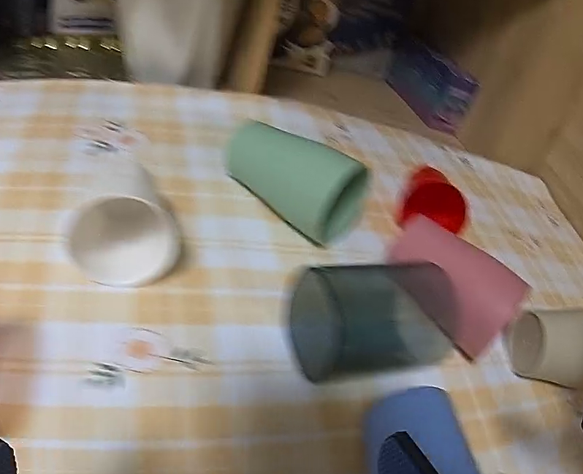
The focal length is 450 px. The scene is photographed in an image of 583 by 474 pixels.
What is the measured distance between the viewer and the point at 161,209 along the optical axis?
0.247 meters

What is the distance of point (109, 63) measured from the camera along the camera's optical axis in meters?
0.582

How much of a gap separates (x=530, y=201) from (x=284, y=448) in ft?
1.927

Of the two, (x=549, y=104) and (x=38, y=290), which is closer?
(x=38, y=290)

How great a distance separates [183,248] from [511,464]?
285 millimetres

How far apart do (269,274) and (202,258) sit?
0.160 ft

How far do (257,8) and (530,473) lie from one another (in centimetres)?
51.7

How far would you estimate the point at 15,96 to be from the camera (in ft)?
1.342

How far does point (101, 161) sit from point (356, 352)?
0.265 metres

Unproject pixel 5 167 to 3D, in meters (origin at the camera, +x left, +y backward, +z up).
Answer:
(0.232, -0.317, 0.067)

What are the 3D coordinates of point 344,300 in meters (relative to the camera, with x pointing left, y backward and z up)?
(-0.028, -0.233, -0.032)

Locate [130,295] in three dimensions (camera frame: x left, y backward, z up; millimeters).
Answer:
(99, -264, -35)

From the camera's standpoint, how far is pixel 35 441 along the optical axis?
0.177 meters

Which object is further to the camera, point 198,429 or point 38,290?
point 38,290

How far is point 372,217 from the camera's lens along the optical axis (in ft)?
1.385

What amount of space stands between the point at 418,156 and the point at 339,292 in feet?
1.290

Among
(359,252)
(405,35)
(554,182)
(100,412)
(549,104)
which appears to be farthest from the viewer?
(405,35)

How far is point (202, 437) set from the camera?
21.2 centimetres

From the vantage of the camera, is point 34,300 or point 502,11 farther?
point 502,11

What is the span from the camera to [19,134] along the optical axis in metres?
0.357

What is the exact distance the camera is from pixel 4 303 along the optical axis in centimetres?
22.7

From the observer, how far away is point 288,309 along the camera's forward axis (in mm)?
280

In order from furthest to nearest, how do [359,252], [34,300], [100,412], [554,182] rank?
[554,182], [359,252], [34,300], [100,412]
